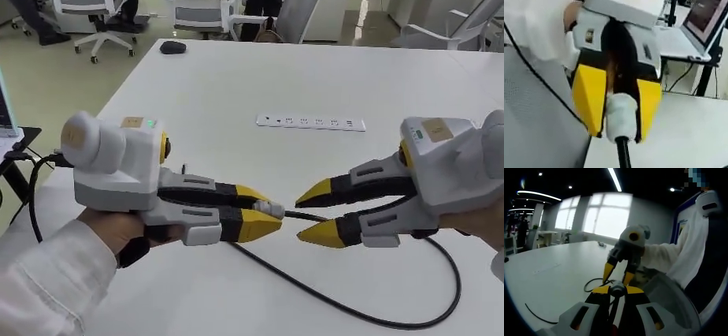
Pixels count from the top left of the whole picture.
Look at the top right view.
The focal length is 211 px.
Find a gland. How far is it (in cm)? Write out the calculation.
Location: (621, 119)
Edges: (604, 117), (636, 118)
Size in pixels = √((636 - 604)² + (118 - 117)²) = 32 px
Physical size ≈ 2.1 cm
Distance = focal length · physical size / size in pixels = 211 · 2.1 / 32 = 13.8 cm
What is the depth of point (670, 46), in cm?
63.1
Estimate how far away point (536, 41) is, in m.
0.27
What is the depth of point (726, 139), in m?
0.50
